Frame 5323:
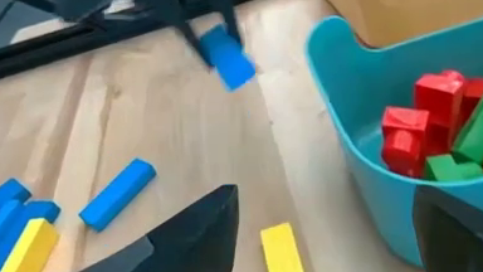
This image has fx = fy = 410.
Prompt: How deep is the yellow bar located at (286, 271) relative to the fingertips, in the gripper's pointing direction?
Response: 136 mm

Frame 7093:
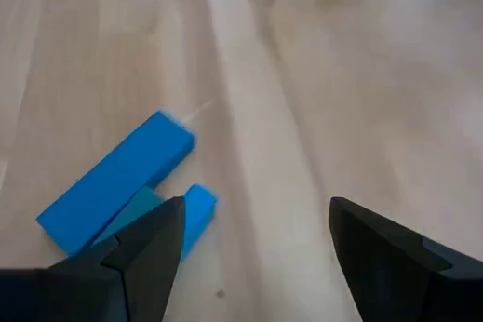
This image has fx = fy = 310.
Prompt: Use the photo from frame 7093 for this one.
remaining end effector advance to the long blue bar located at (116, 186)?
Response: 51 mm

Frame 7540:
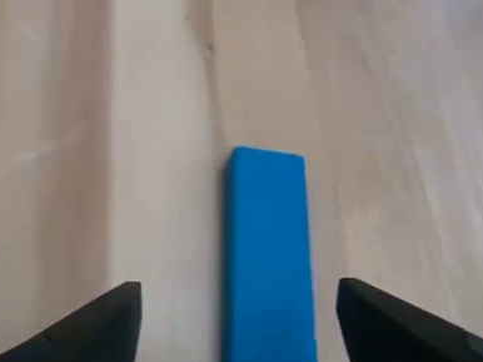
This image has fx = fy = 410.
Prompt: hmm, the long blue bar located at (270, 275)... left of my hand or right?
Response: right

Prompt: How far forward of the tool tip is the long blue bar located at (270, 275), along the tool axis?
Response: 34 mm

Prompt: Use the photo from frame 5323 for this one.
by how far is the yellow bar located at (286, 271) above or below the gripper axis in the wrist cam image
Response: down: 137 mm

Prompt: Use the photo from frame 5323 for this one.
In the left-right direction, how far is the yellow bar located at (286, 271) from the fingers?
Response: left: 11 mm

